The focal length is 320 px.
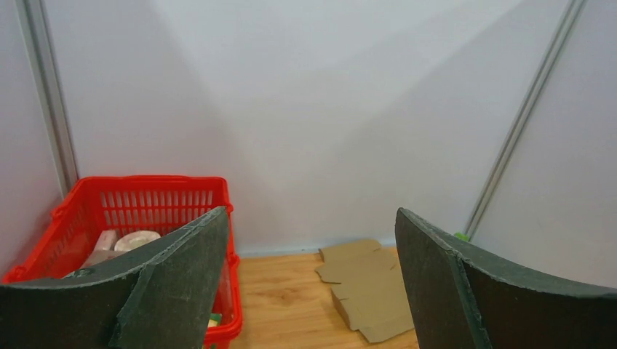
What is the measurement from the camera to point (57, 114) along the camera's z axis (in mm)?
618

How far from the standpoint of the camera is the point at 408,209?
3.379 ft

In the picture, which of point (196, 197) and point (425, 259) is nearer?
point (425, 259)

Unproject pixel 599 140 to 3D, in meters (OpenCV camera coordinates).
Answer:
(0.709, -0.092, 0.774)

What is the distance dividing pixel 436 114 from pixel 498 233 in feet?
1.589

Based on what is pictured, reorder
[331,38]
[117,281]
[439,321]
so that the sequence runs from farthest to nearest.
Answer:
[331,38], [439,321], [117,281]

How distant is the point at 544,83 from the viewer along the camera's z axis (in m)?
0.900

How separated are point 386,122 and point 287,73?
30.5cm

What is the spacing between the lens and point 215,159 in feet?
2.536

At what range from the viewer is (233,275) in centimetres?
52.2

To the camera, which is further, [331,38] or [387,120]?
[387,120]

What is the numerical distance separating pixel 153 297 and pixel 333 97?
2.435 feet

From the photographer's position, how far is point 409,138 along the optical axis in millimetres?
900

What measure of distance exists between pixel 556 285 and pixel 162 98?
0.740m

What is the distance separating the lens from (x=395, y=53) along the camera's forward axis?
76.6 cm

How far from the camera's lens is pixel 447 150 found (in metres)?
0.959

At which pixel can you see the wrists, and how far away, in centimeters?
[185,259], 9.7 centimeters

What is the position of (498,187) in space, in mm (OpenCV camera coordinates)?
(620, 33, 1049)
